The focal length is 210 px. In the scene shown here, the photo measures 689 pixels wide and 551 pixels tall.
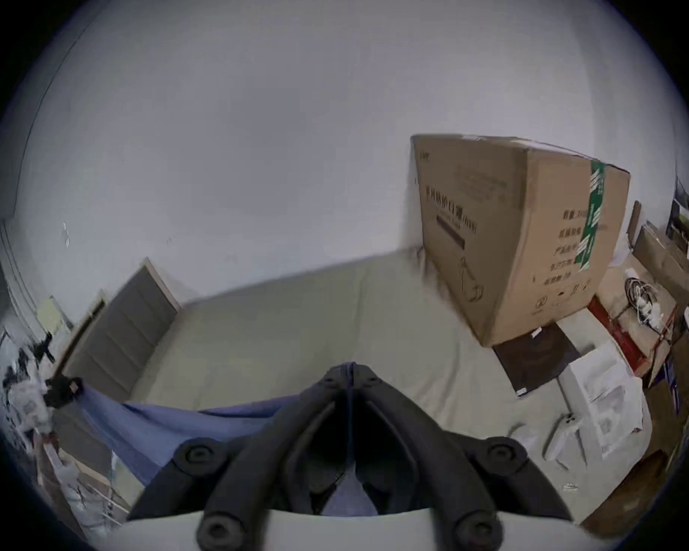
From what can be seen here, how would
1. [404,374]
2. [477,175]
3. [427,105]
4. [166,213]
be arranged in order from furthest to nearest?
[166,213], [427,105], [404,374], [477,175]

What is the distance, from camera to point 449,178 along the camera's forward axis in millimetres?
538

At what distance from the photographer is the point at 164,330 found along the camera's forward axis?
912 mm

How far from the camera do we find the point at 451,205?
1.899ft

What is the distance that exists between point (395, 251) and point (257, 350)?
0.731 metres

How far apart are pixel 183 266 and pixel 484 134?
5.343ft

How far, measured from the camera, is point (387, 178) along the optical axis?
798 mm

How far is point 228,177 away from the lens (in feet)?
2.481

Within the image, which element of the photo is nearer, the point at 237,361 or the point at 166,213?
the point at 237,361

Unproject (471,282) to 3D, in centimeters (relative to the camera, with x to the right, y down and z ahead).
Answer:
(36.2, 1.8, 54.1)

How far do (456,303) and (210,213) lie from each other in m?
1.076

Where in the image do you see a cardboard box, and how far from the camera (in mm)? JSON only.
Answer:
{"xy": [522, 233], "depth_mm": 295}

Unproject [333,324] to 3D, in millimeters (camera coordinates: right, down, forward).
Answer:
(-36, 164, 702)

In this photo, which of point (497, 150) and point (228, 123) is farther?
point (228, 123)

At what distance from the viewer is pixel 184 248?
0.925 metres

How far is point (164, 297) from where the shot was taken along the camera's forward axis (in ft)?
3.227

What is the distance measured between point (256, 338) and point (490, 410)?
0.773m

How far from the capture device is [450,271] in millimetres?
695
